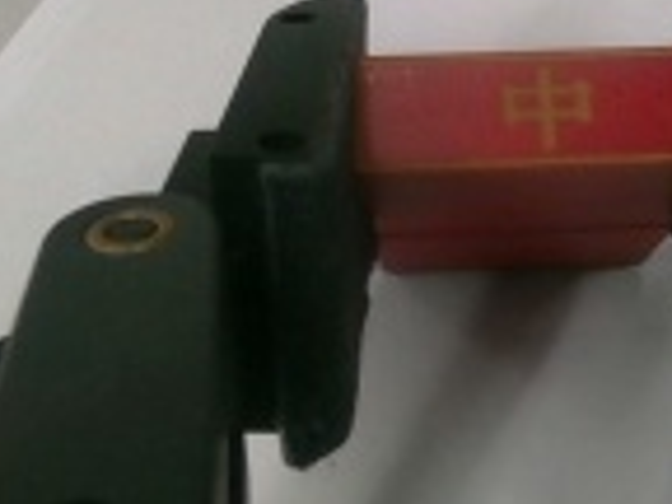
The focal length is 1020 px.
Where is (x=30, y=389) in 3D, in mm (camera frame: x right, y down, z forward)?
(-18, 8, 65)

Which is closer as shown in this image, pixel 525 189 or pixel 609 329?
pixel 525 189

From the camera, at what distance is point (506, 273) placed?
124 mm

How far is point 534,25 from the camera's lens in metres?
0.131

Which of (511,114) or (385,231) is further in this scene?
(385,231)

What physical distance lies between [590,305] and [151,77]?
0.065 metres

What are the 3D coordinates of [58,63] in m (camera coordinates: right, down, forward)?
(-0.037, -0.026, 0.140)

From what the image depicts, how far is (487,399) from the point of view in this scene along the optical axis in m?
0.121

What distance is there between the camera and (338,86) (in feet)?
0.287

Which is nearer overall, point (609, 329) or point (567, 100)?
point (567, 100)

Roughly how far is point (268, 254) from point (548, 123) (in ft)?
0.079

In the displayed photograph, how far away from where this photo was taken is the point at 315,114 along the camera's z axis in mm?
83

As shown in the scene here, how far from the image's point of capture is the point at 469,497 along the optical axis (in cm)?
11.9

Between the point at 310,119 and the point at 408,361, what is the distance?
48mm

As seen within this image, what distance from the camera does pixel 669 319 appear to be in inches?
4.73

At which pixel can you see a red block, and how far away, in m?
(543,119), 0.078 m

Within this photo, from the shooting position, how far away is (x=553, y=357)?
12.1cm

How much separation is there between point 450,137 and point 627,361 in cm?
5.2
